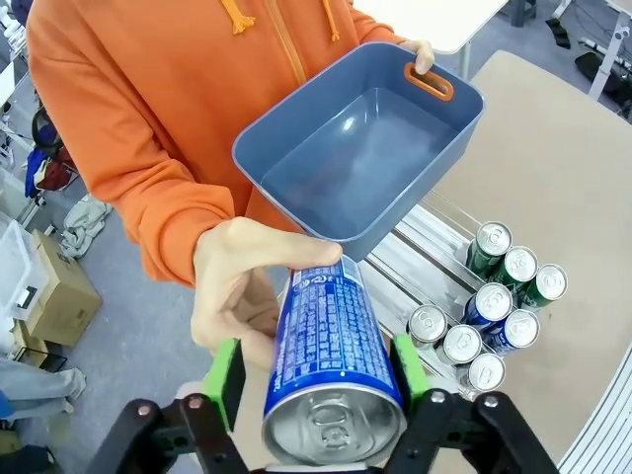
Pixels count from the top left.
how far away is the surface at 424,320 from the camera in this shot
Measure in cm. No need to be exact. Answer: 45 centimetres.
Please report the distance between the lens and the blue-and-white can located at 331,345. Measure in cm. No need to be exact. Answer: 12 centimetres.
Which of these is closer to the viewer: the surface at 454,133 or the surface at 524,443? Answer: The surface at 524,443.
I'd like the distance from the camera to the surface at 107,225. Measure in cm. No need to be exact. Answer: 202 centimetres.
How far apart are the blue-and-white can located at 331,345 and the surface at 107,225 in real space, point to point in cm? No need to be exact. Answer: 235 centimetres.
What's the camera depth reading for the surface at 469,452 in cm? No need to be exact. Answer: 10 centimetres.
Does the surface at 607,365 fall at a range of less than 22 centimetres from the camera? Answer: No.
